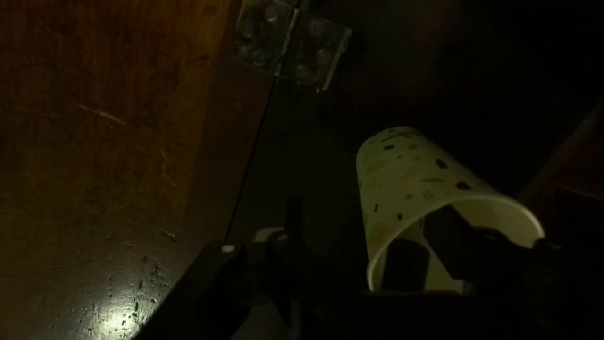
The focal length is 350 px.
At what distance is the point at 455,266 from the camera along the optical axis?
0.135 meters

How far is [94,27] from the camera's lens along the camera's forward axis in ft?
0.671

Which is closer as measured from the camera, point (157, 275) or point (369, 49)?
point (369, 49)

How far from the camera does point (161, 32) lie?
0.207 meters

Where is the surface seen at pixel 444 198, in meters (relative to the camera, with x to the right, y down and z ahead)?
(0.060, 0.012, 0.148)

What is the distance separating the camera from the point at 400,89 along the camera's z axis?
0.235 m

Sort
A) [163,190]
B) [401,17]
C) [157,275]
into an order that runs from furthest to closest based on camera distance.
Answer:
[157,275]
[163,190]
[401,17]

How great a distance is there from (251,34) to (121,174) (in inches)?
5.66

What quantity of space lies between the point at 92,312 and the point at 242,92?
278mm

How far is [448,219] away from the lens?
142mm

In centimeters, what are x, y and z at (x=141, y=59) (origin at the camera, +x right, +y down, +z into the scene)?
(-10.1, -7.0, 21.5)

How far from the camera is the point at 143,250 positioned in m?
0.301

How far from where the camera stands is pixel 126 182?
0.263 m

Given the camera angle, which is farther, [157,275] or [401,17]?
[157,275]

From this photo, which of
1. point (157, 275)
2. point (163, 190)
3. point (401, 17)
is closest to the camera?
point (401, 17)

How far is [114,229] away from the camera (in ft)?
0.941

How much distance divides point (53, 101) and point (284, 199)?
6.75 inches

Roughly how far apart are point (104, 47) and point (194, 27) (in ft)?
0.188

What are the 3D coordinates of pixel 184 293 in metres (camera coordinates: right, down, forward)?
(-0.032, 0.033, 0.094)

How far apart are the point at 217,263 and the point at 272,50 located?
15.0 centimetres

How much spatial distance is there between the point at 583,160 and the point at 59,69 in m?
0.380

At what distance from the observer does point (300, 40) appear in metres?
0.214

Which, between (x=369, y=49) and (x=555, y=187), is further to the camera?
(x=555, y=187)
